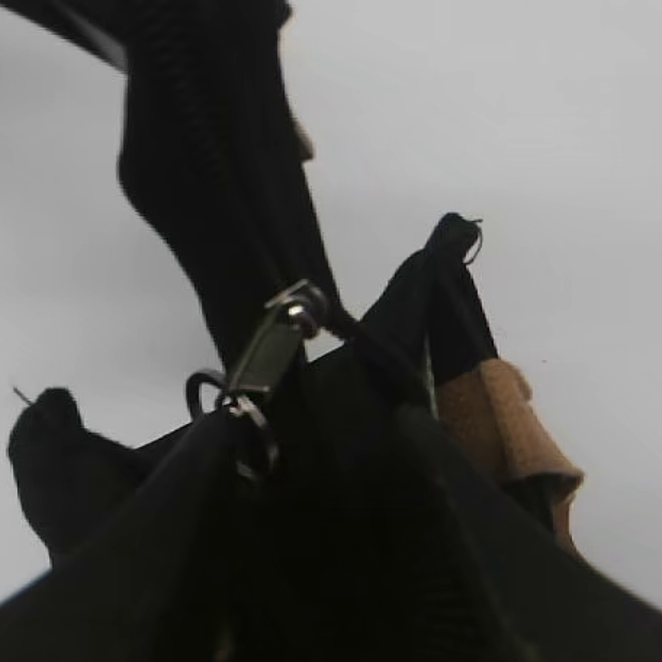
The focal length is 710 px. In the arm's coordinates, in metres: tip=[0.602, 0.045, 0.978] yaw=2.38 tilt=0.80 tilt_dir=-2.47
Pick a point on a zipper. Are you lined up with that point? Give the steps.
Zipper: at (270, 350)
Going straight down, the gripper lands at: (312, 475)
Gap right in the picture ≈ -0.010 m
Gap up in the picture ≈ 0.016 m
Picture right, in the arm's axes = (cos(yaw), sin(yaw)) = (cos(2.38), sin(2.38)) = (-0.724, 0.690)
Picture up, in the arm's axes = (-sin(yaw), cos(yaw)) = (-0.690, -0.724)
Move = gap right · picture right + gap up · picture up = -0.010 · (-0.724, 0.690) + 0.016 · (-0.690, -0.724) = (-0.004, -0.018) m
Target = tip + move = (0.602, 0.045) + (-0.004, -0.018) = (0.598, 0.027) m
Distance to move = √((-0.004)² + (-0.018)²) = 0.018 m
Lined up (within 0.02 m)? 0.018 < 0.02, so yes
